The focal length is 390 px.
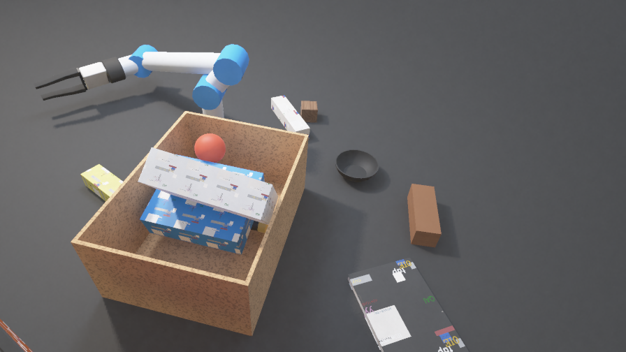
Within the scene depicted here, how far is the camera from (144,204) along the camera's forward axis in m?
0.805

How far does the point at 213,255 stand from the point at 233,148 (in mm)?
270

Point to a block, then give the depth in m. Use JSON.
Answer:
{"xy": [423, 216], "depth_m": 0.885}

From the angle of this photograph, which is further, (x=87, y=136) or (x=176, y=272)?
(x=87, y=136)

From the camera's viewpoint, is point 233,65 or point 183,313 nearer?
point 183,313

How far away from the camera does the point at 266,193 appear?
0.639m

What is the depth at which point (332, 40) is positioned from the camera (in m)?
1.672

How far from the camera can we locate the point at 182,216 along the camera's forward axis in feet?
2.489

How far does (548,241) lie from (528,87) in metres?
0.793

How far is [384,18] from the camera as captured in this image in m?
1.903

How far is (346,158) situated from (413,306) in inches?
17.59

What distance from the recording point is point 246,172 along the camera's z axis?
2.693 ft

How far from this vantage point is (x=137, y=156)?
1.038 m

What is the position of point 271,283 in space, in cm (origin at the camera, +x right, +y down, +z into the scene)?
(-8.4, 21.9, 78.4)

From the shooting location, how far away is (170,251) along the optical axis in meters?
0.821

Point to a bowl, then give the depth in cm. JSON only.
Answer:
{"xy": [356, 165], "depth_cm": 106.7}

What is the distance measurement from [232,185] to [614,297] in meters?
0.828

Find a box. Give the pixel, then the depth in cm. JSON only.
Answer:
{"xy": [209, 186], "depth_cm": 63.9}

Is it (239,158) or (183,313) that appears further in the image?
(239,158)

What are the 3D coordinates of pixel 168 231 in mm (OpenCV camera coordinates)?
(-288, 111, 771)
